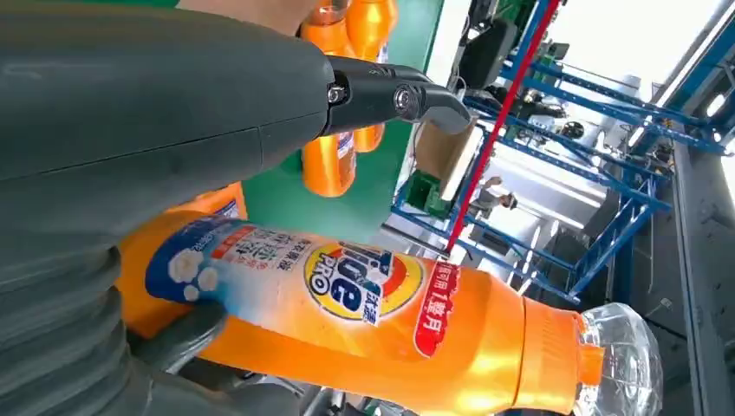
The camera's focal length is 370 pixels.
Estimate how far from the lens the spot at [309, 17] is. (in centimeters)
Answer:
Somewhere near 37.4cm.
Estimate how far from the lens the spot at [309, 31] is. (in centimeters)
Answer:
Somewhere near 38.2cm.
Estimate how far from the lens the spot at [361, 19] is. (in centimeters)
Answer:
Somewhere near 43.1cm.
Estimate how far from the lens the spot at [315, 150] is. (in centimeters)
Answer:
Somewhere near 48.8cm.
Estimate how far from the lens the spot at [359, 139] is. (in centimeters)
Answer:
Somewhere near 55.8cm.
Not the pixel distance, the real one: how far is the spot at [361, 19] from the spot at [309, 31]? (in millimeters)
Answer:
Best guess: 81mm.
